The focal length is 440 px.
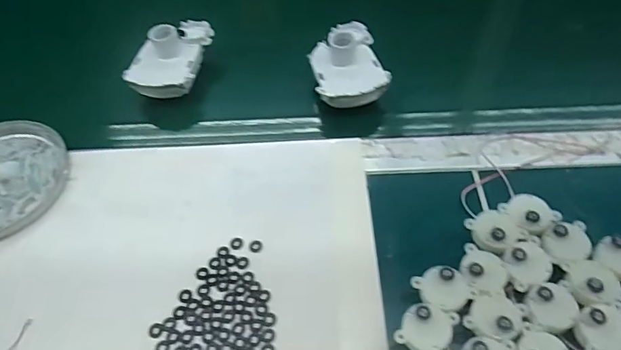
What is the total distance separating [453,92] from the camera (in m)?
0.984

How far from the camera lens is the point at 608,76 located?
1.071 metres

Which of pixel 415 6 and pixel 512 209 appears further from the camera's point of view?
pixel 415 6

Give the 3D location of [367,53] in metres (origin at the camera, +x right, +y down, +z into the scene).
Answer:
(0.059, -0.125, 0.454)

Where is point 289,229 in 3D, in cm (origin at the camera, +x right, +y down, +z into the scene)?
(-1.8, 4.6, 37.3)

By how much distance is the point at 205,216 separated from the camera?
1.261 ft

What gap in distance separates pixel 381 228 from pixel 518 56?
43.04 inches

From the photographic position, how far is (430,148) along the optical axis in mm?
417

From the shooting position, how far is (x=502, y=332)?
0.290 meters

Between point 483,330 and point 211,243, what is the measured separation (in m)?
0.216

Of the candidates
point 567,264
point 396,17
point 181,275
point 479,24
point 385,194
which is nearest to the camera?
point 567,264

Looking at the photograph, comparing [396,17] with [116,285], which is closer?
[116,285]

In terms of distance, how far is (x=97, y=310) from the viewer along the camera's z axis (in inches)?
13.41

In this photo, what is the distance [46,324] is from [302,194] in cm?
22.4

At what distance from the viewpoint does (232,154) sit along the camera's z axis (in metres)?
0.420

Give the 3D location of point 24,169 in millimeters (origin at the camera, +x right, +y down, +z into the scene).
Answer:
(-273, -6, 421)

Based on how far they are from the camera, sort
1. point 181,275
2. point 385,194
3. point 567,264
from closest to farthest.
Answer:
point 567,264, point 181,275, point 385,194

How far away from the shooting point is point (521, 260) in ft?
1.040

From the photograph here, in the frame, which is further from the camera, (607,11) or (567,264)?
(607,11)

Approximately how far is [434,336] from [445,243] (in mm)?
79

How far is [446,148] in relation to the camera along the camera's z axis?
41.6 centimetres

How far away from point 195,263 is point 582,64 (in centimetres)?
115.9

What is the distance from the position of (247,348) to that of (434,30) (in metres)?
0.852
